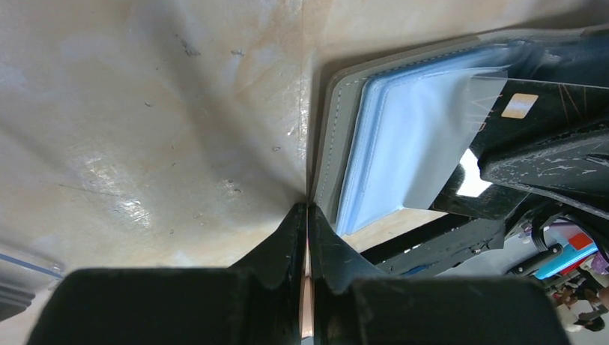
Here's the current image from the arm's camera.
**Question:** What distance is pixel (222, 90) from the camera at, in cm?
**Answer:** approximately 8.7 centimetres

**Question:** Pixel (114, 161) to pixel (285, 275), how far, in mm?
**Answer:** approximately 58 millimetres

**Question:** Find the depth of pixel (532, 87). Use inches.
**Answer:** approximately 4.6 inches

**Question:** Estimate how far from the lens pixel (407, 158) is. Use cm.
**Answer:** approximately 13.9 centimetres

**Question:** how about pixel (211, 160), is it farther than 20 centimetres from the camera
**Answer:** nope

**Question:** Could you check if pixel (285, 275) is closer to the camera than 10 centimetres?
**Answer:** yep

